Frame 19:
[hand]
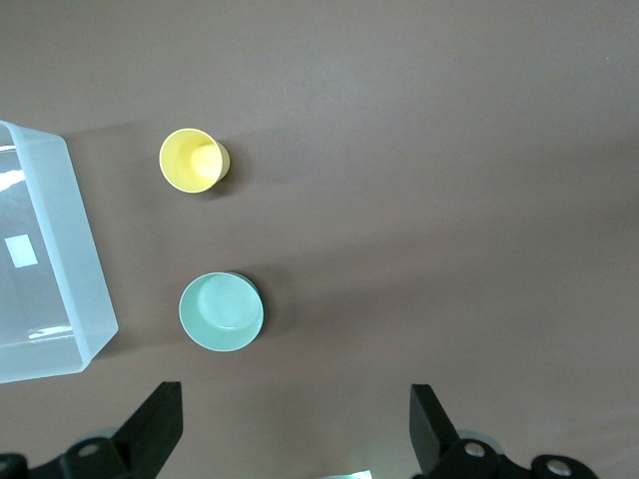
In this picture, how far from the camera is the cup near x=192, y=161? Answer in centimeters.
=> 54.3
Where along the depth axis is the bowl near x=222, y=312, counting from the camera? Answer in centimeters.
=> 59.3
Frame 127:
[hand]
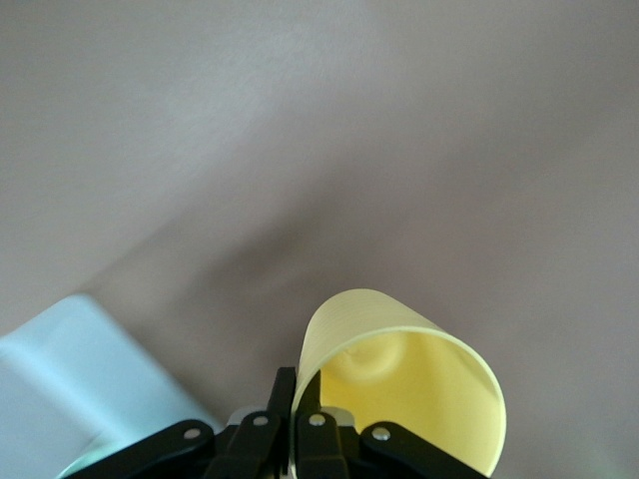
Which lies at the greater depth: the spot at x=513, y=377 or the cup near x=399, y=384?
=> spot at x=513, y=377
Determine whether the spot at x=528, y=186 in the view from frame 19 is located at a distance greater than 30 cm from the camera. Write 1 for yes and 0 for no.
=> 1
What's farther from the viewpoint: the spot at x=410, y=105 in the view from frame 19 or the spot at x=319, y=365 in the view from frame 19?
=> spot at x=319, y=365 in the view from frame 19
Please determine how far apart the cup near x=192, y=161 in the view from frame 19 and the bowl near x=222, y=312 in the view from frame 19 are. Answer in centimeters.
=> 23.0
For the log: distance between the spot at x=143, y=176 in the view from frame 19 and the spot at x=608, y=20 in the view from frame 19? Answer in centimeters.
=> 66.4
